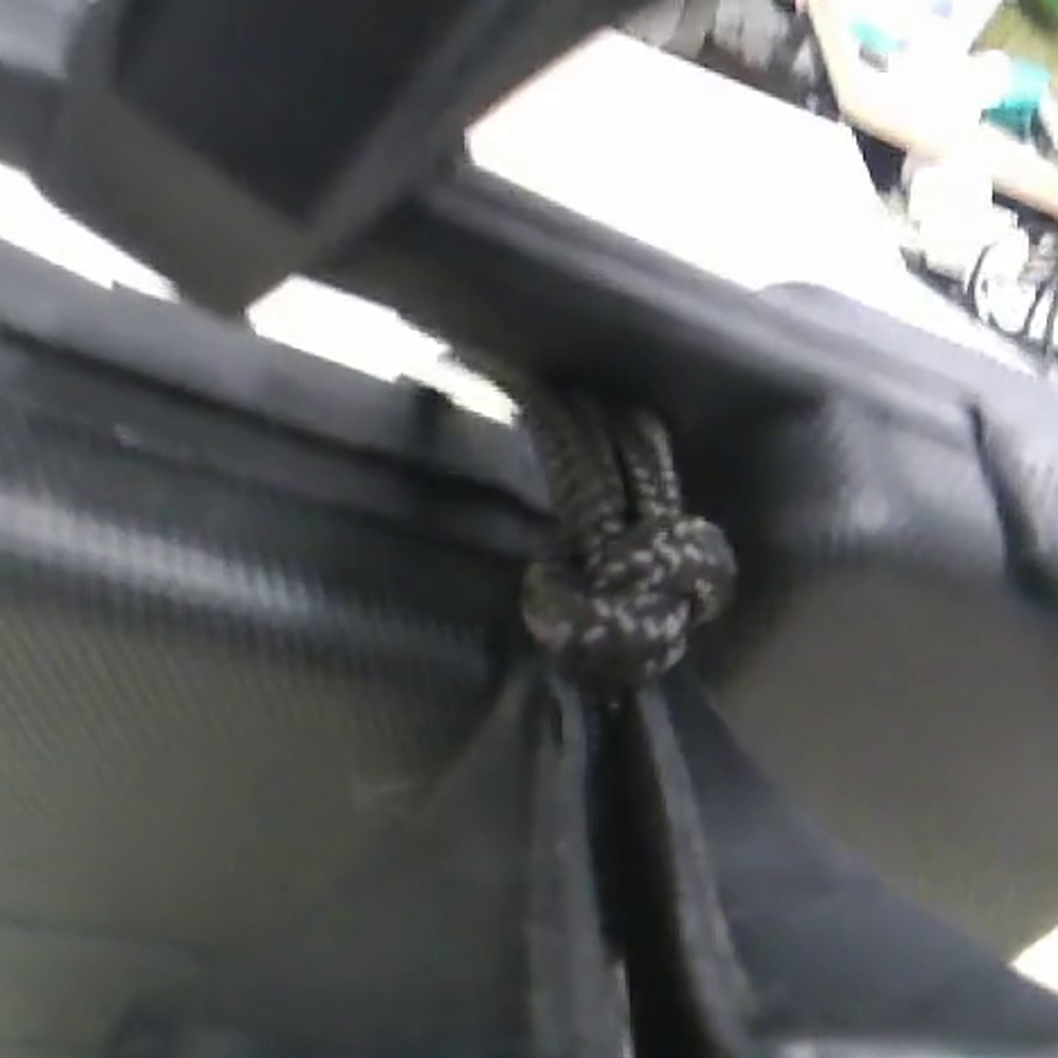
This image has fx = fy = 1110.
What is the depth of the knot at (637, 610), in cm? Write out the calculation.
Physical size ≈ 1.4 cm
Edge pixels: (609, 537), (662, 672)
Size in the image = √((662 - 609)² + (672 - 537)²) = 145 px
Depth = focal length · physical size / size in the image = 1110 · 1.4 / 145 = 10.7 cm
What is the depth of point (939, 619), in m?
0.126
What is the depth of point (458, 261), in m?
0.108
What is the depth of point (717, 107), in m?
0.812
